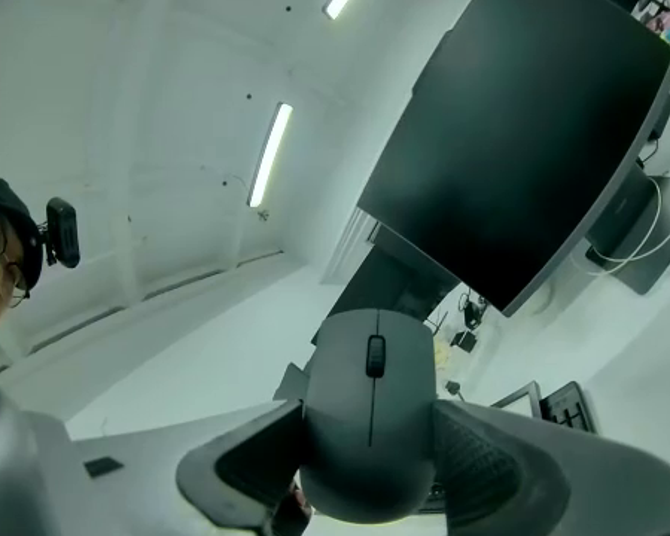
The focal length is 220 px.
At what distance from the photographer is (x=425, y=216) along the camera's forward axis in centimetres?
32.4

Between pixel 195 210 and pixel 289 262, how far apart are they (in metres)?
1.755

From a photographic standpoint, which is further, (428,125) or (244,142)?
(244,142)

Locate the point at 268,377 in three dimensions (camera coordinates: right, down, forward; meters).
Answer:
(-0.692, 1.087, 2.111)

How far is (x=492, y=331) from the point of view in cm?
46.4

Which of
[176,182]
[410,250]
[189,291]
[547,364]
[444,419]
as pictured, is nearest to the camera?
[444,419]

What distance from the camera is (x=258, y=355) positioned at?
7.550 feet

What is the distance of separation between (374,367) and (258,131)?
323.2 centimetres

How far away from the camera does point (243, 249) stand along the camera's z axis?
11.908 ft

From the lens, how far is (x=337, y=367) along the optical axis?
101 millimetres

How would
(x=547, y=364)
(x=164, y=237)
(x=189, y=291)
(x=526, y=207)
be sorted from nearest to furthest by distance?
(x=526, y=207)
(x=547, y=364)
(x=164, y=237)
(x=189, y=291)

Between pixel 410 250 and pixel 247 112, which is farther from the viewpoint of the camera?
pixel 247 112

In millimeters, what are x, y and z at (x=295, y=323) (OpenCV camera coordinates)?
(-515, 710, 2836)

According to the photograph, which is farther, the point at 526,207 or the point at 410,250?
the point at 410,250

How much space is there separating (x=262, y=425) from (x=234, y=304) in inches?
119.55

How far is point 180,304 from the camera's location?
2.538m

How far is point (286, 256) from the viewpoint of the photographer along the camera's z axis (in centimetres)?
412.1

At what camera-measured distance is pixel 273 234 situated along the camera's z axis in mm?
3971

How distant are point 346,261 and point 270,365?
2.054m

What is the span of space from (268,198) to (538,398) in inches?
144.86

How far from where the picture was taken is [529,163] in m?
0.216

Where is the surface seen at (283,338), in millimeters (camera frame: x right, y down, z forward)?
(-621, 828, 2587)

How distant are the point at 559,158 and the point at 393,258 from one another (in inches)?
29.85
